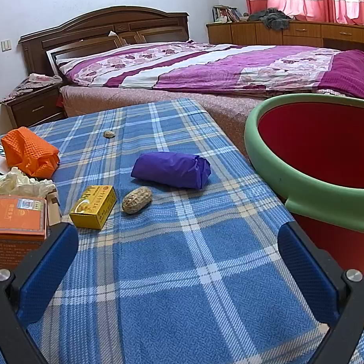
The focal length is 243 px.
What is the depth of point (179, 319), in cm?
11.2
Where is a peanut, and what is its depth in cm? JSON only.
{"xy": [137, 199], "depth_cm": 19.8}
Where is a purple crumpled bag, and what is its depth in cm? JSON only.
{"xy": [172, 170], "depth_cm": 21.8}
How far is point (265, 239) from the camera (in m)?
0.16
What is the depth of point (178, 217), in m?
0.19
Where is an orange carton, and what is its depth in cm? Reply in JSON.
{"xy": [15, 232], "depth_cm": 11.4}
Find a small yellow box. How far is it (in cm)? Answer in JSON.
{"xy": [93, 206], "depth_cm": 18.7}
